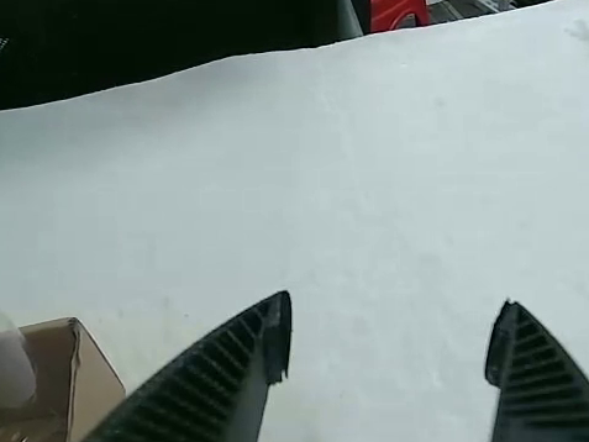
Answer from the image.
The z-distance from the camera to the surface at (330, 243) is 29 centimetres.
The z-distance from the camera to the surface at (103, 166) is 37 centimetres.
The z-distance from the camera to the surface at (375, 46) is 44 centimetres.
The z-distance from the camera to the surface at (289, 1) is 52 centimetres.
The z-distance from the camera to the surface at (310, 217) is 31 centimetres.
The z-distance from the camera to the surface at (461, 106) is 37 centimetres.
